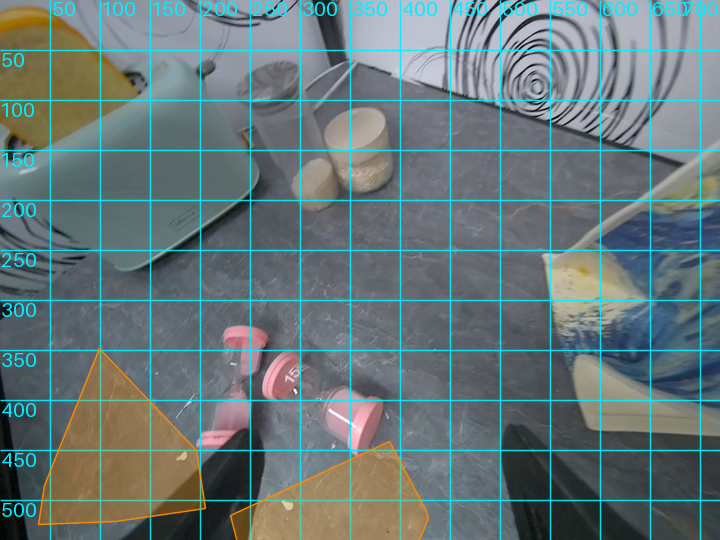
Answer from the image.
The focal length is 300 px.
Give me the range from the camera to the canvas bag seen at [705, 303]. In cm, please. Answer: 18.0
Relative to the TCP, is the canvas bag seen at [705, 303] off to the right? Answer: Yes.
